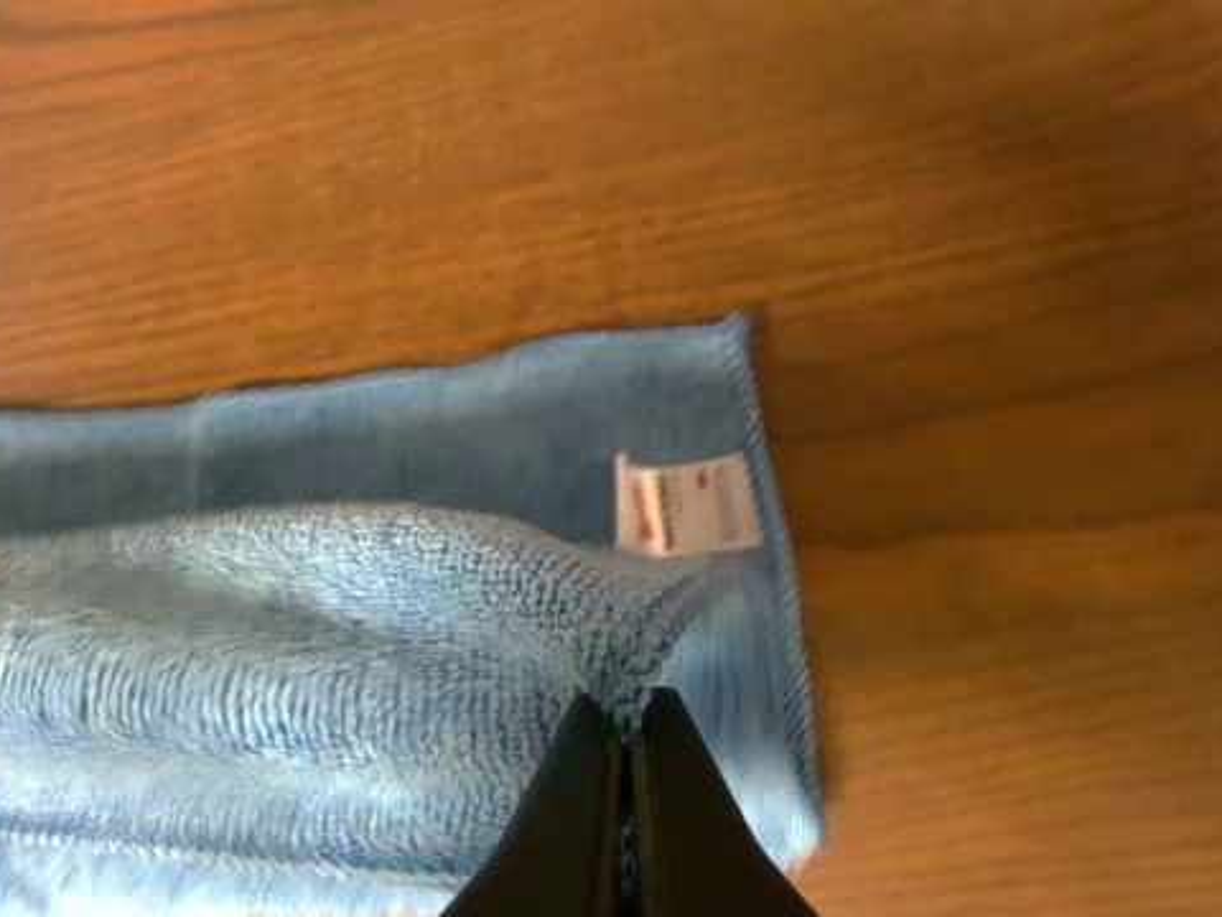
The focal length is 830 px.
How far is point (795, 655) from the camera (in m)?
0.17
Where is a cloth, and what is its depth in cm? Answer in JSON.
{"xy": [217, 627], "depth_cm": 18.9}
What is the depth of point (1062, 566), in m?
0.17
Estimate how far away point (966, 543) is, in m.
0.18
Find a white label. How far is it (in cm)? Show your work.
Position in the image: (686, 505)
Endpoints: (617, 505), (754, 505)
Apparent size = 754 − 617 = 137 px
Real size ≈ 3.1 cm
Distance from the camera = focal length × real size ÷ apparent size = 830 × 3.1 ÷ 137 = 18.8 cm
